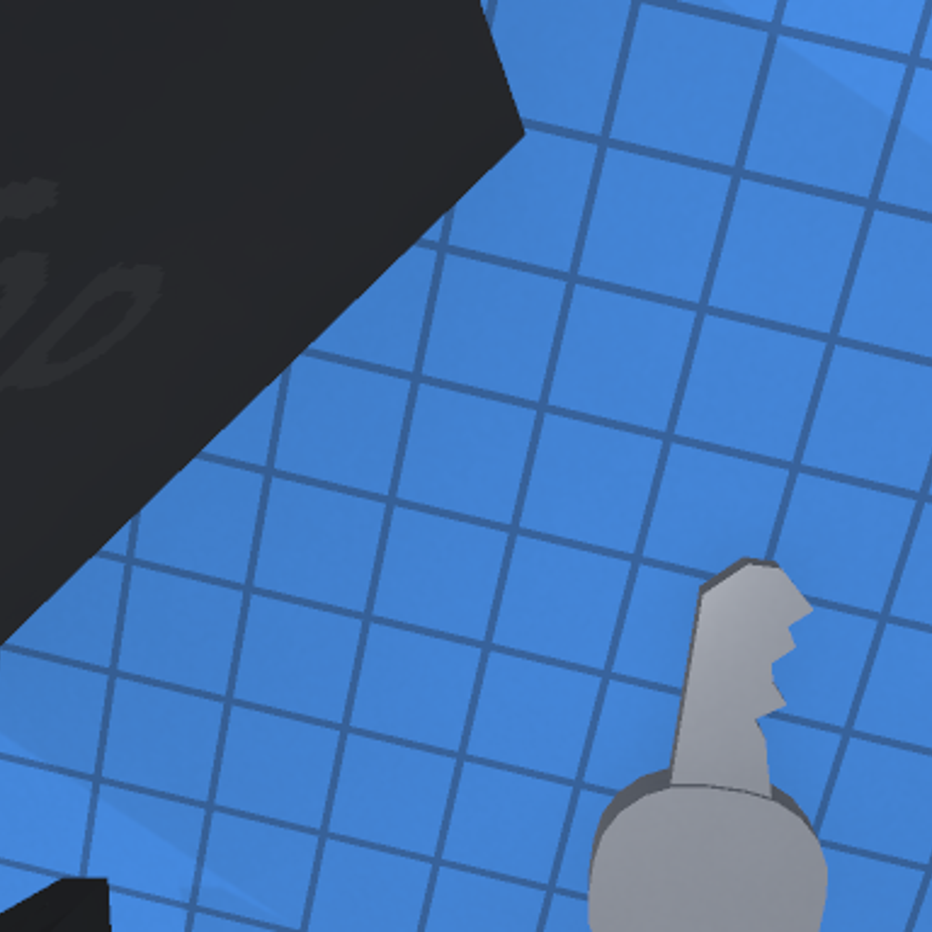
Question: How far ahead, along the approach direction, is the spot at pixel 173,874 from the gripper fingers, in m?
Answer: around 0.006 m

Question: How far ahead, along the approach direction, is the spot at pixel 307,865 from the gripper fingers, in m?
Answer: around 0.005 m

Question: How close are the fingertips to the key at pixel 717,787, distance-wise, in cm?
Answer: around 1.8 cm

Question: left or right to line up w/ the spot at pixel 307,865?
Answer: left

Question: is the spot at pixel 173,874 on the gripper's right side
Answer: no

